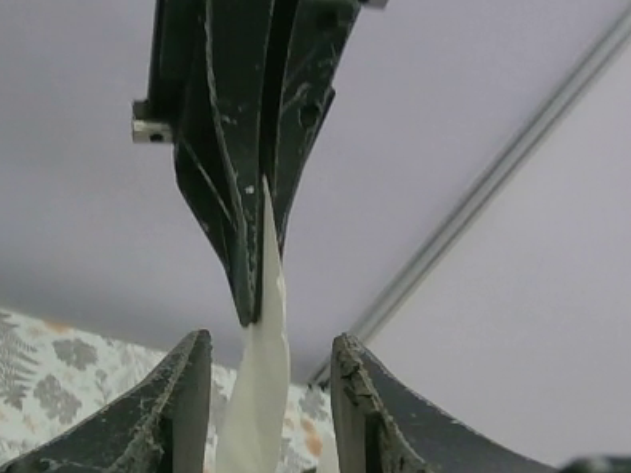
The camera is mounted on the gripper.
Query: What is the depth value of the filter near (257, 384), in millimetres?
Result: ~231mm
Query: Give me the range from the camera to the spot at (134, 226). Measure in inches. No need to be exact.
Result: ~33in
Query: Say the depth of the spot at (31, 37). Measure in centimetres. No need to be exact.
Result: ~66cm
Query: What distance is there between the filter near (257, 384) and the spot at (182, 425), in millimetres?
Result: ~134mm
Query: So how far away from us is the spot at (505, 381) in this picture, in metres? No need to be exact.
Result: ~0.88m
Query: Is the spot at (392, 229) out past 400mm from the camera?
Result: yes
